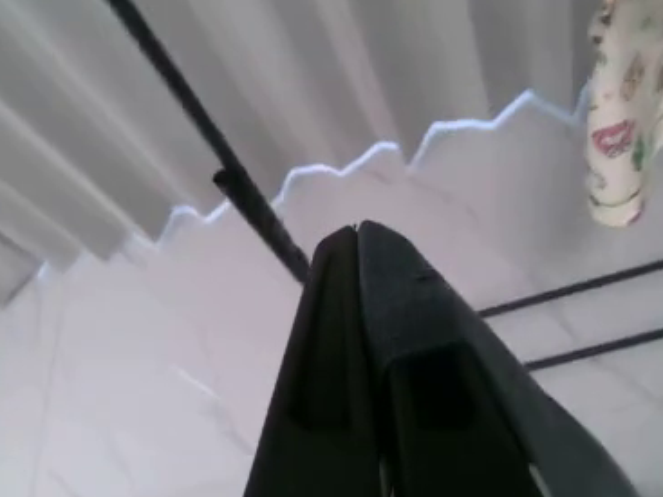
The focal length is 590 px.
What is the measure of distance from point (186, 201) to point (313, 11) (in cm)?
67.0

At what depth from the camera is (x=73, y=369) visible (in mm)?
1580

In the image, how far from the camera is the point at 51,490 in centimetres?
141.6

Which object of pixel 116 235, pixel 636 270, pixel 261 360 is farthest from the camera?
pixel 116 235

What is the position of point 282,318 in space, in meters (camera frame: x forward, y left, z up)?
(1.444, 0.120, -0.176)

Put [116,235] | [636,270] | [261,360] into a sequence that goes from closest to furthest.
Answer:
[636,270]
[261,360]
[116,235]

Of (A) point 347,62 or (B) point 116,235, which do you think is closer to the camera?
(A) point 347,62

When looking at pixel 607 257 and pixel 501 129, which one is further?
pixel 501 129

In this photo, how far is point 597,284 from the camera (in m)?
1.242

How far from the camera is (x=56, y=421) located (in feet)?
4.968

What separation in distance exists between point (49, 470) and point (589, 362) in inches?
51.43

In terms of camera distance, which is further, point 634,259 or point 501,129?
point 501,129

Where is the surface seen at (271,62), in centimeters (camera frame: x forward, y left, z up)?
(134.7, 13.7, 42.5)

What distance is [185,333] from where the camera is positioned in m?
1.526

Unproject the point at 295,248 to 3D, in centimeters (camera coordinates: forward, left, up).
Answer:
(87.5, 5.4, -0.1)

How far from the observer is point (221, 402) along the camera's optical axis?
1.393 m

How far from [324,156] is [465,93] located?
39.7cm

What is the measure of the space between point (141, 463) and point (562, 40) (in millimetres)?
1370

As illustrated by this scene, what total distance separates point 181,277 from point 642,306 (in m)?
1.127

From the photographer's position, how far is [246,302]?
1.514 metres

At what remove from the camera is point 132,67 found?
4.261ft

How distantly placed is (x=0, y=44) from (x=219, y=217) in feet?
2.288

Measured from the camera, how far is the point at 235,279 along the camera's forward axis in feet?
5.118
